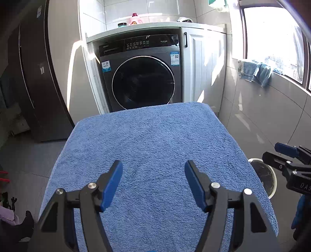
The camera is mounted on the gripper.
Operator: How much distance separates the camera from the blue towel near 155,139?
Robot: Maybe 349 mm.
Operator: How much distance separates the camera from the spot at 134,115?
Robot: Maybe 466 mm.
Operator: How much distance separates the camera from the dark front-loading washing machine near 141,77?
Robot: Maybe 813 mm.
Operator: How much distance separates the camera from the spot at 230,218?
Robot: Maybe 147 mm.
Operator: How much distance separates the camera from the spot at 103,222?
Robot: Maybe 170 mm.
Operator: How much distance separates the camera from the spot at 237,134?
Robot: Maybe 845 mm.
